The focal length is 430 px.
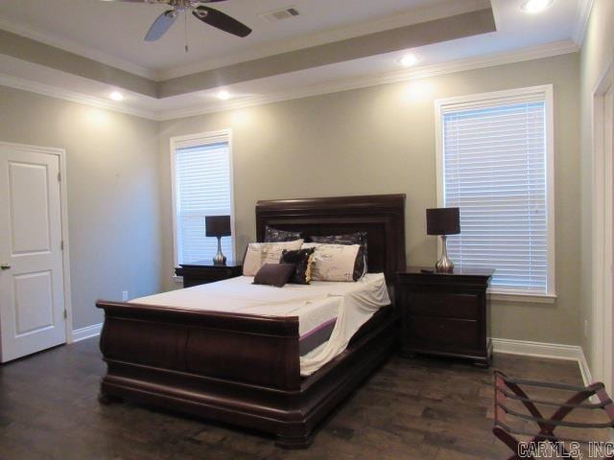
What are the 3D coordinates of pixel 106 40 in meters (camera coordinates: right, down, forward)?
(-1.98, -1.88, 4.23)

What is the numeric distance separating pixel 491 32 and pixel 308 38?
5.63 feet

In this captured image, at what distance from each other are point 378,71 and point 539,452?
355cm

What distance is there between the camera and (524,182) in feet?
13.0

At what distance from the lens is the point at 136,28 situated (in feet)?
13.1

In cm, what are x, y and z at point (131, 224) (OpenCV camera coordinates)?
(-226, -7, 552)

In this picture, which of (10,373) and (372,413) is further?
(10,373)

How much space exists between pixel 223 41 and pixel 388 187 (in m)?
2.26

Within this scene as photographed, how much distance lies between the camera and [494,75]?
4.01 m

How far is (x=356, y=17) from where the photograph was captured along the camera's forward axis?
3900 mm

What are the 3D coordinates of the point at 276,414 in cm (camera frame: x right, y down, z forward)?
(-18, 110, 254)

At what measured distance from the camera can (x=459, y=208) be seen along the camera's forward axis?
13.2ft

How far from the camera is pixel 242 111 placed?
17.5 ft

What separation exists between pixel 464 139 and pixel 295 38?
198 cm

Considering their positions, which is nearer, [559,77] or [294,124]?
[559,77]

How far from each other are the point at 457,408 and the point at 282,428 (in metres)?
1.24

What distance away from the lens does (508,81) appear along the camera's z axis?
3.96 m

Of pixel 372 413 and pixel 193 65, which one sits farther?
pixel 193 65

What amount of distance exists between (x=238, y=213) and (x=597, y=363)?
155 inches

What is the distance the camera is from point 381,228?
442cm

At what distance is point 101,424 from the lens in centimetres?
285

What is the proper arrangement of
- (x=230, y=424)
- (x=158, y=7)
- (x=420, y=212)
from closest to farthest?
(x=230, y=424), (x=158, y=7), (x=420, y=212)

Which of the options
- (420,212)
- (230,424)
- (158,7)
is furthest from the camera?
(420,212)
